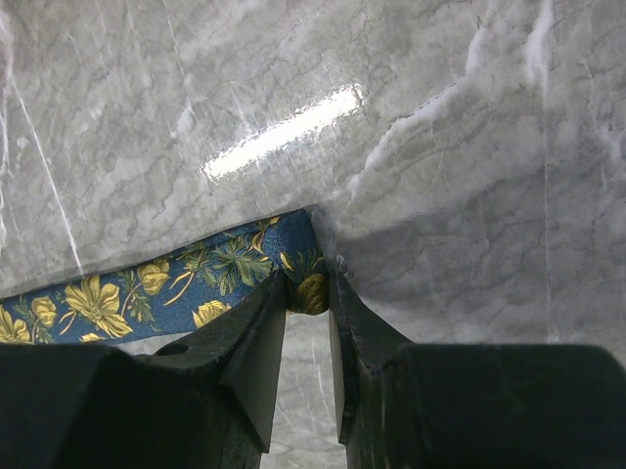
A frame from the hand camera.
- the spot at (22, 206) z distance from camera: 21.2 centimetres
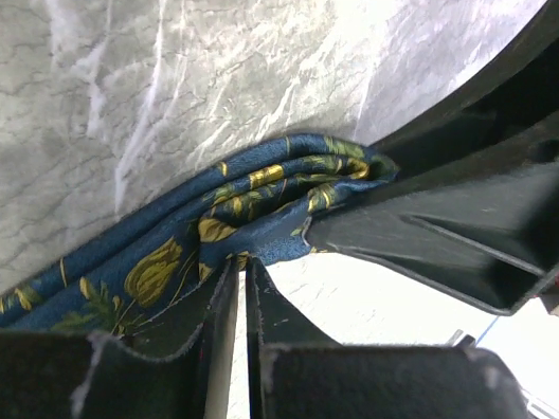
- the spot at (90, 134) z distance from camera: 10.4 centimetres
